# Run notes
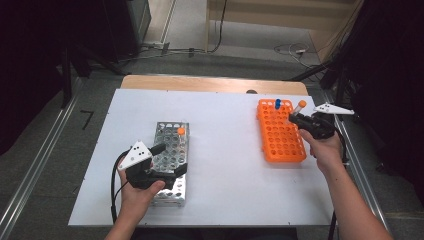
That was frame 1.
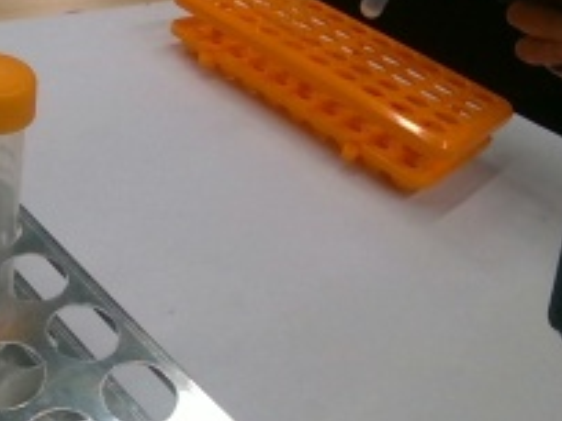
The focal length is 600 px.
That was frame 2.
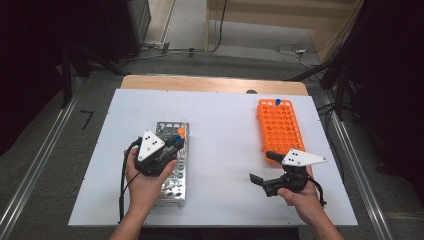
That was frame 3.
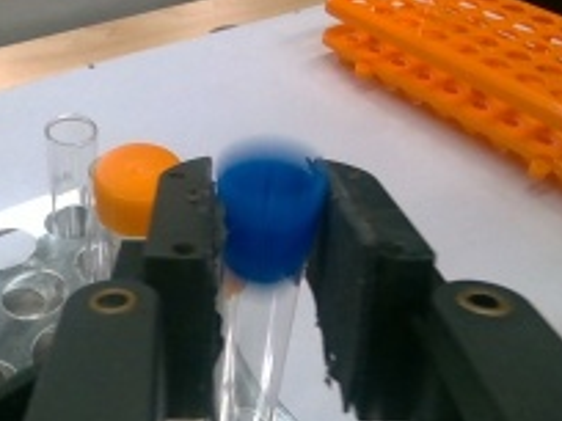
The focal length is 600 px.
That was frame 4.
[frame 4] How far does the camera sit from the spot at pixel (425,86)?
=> 40.3 centimeters
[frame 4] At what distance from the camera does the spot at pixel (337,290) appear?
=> 9.3 centimeters
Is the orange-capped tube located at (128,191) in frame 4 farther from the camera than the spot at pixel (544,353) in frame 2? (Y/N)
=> N
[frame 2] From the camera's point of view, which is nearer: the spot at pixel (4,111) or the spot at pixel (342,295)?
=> The spot at pixel (4,111)
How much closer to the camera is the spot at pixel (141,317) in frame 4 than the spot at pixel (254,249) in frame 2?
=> 24.8 centimeters
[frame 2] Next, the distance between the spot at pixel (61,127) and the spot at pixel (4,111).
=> 22.6 centimeters
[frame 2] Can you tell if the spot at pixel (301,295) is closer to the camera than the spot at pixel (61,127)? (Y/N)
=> Y
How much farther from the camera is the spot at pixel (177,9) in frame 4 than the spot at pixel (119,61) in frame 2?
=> 12.0 centimeters
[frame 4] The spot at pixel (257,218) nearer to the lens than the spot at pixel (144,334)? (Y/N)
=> N
